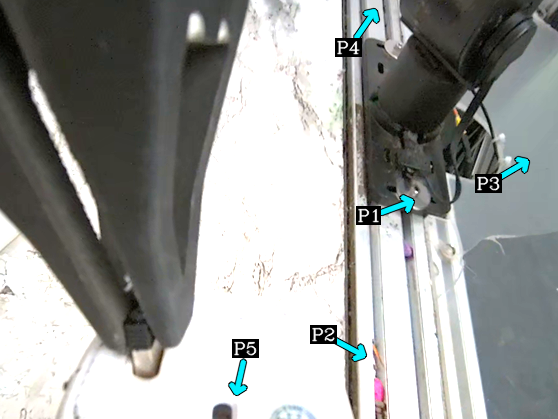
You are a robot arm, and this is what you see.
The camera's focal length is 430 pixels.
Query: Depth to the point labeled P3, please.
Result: Its depth is about 469 millimetres.
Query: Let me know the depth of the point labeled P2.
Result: About 289 millimetres.
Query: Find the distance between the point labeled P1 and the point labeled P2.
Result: Roughly 136 millimetres in a straight line.
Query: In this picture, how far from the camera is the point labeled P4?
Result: The point labeled P4 sits about 536 millimetres away.
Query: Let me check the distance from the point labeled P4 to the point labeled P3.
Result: Around 224 millimetres.
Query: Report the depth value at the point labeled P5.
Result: About 96 millimetres.
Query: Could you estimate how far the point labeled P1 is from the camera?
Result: About 372 millimetres from the camera.
